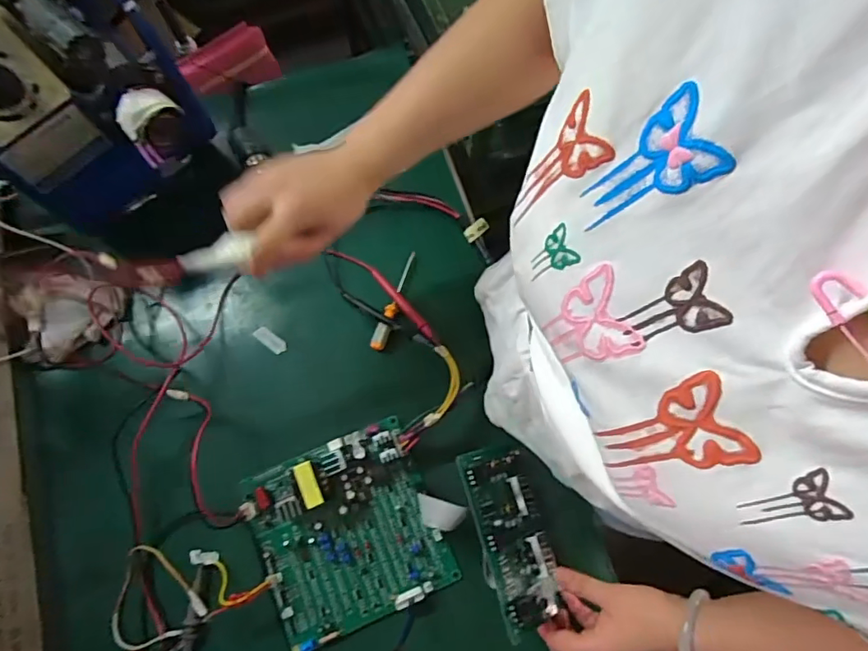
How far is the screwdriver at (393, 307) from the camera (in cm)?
60.0
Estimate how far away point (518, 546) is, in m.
0.49
